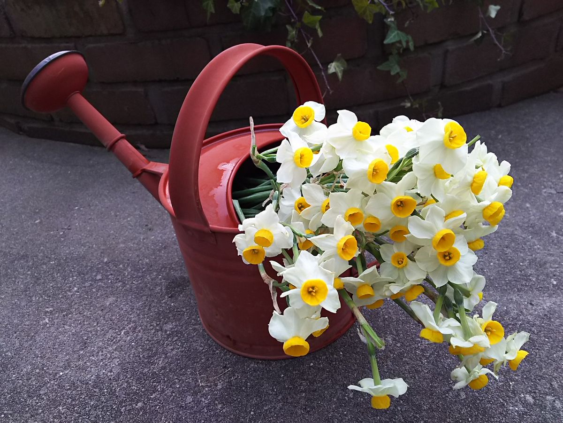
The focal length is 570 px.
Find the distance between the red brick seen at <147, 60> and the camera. The camera is 90.8 cm from the red brick seen at <147, 60>.
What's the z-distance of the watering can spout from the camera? 54.5 cm, roughly.
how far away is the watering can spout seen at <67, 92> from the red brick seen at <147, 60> Roughly 38.4 cm in a straight line.
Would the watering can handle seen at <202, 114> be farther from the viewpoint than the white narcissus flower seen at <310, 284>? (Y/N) Y
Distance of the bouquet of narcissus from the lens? That's 39.1 cm.
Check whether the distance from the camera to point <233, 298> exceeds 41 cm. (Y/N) Y
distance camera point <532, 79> Looks like 102.4 cm.
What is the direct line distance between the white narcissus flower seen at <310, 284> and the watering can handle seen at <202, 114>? It comes to 15.8 cm.
